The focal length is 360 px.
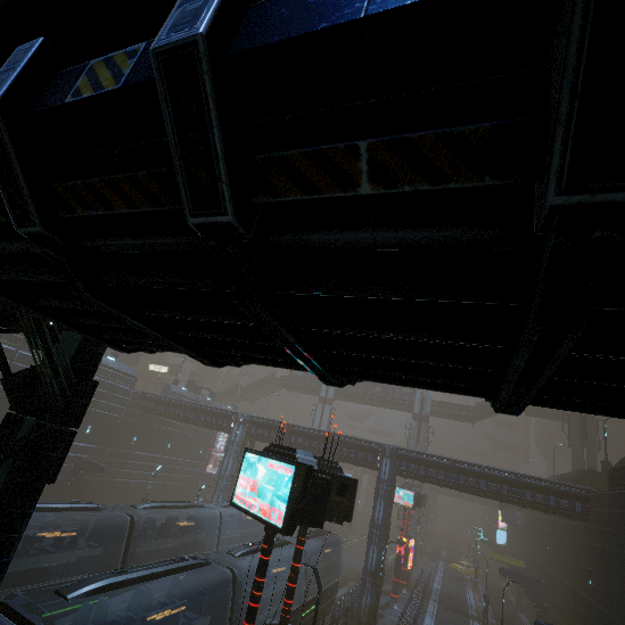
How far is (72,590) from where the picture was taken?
29.1ft

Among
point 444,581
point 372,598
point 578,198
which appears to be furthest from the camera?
point 444,581

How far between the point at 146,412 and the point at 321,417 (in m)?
26.0

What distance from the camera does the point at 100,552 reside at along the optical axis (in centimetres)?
1591

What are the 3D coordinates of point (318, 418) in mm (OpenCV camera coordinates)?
(676, 16305, 55346)

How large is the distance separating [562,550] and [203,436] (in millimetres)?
39917

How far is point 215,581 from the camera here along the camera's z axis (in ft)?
46.3

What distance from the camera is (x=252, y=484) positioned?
9.36m

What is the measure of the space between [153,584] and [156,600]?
23.3ft

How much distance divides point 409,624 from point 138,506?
21.8 metres

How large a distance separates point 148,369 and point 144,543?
197 feet

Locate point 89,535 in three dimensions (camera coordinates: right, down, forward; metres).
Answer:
(-11.32, 11.32, 17.65)

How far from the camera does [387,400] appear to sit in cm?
5460

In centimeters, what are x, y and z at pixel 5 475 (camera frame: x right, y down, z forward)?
(-373, 198, 420)

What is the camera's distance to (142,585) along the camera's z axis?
17.9 metres

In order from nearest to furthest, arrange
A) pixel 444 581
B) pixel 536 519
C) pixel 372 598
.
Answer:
pixel 372 598, pixel 536 519, pixel 444 581

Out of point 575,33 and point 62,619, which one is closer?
point 575,33

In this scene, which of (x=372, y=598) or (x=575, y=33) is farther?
(x=372, y=598)

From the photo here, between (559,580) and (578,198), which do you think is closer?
(578,198)

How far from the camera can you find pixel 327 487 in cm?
874

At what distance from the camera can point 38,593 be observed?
1383 cm

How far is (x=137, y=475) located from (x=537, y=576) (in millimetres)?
41609

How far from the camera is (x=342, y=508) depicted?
1099 cm
